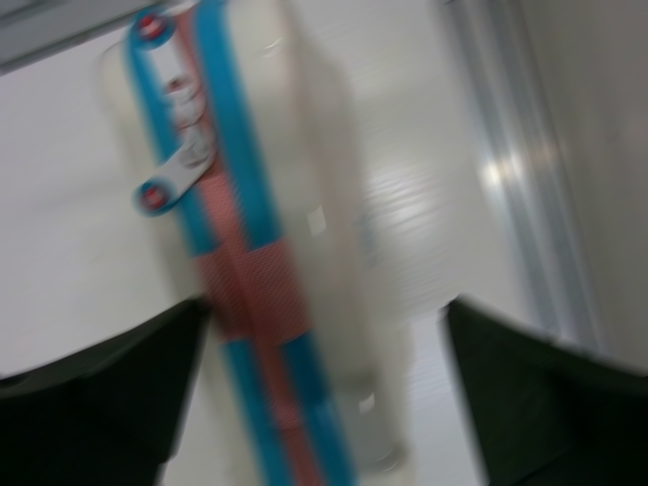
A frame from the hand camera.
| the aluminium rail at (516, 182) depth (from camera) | 28.2 centimetres. |
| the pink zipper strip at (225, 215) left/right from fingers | Left: 3.3 centimetres. |
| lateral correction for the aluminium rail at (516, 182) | Right: 13.6 centimetres. |
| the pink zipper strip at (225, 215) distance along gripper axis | 1.5 centimetres. |
